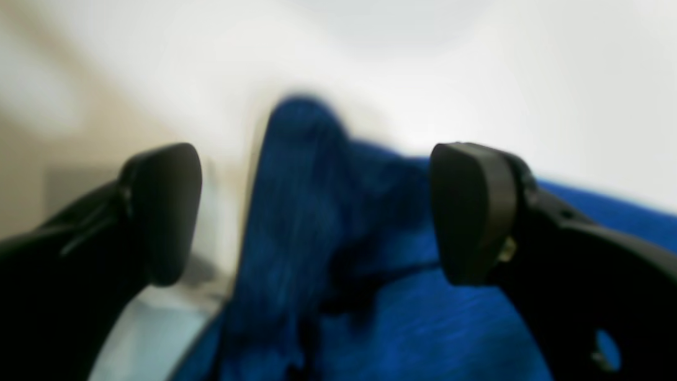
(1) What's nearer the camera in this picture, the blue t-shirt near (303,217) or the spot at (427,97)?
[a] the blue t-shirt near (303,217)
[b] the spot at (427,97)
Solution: a
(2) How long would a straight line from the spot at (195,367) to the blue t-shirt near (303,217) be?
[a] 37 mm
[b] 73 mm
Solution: b
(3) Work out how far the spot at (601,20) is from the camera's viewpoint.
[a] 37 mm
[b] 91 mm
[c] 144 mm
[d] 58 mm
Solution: c
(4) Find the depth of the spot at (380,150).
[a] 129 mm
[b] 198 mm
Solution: a
